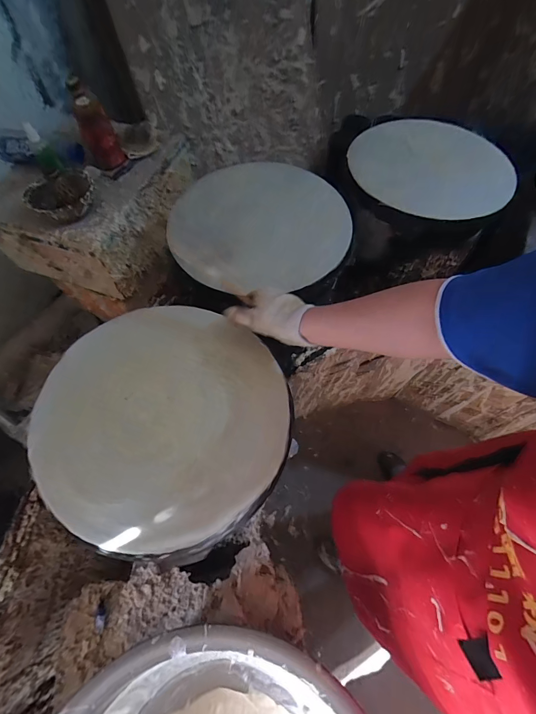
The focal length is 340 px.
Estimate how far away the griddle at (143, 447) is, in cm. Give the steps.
Opposite edges: (26, 432), (290, 432)
Physical span: about 40.3 cm
Span in pixels = 290 - 26 = 264 px
Depth = focal length * physical span / span in pixels = 340 * 40.3 / 264 = 51.9 cm
